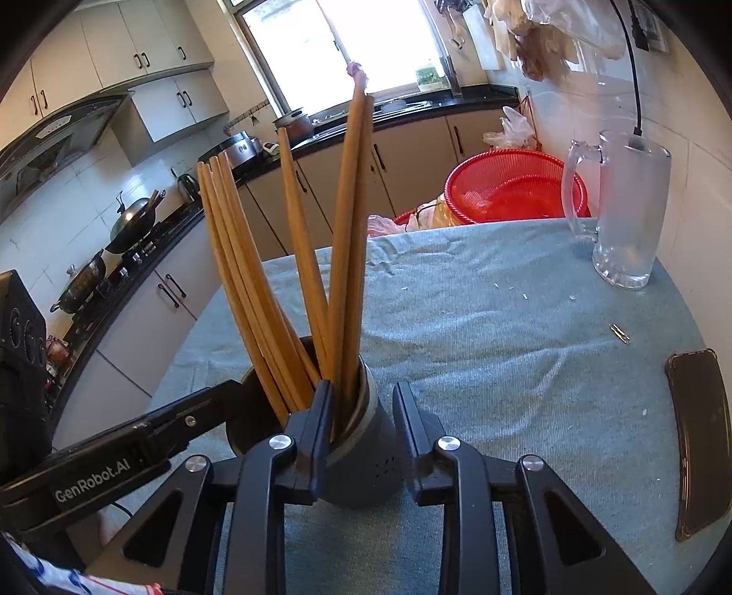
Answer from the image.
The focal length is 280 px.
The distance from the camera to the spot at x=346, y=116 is 1.42 metres.
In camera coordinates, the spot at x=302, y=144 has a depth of 1.28 metres.
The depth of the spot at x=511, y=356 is 0.21 metres.
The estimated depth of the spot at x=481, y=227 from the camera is 0.34 metres.
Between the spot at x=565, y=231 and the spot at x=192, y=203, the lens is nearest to the spot at x=565, y=231.
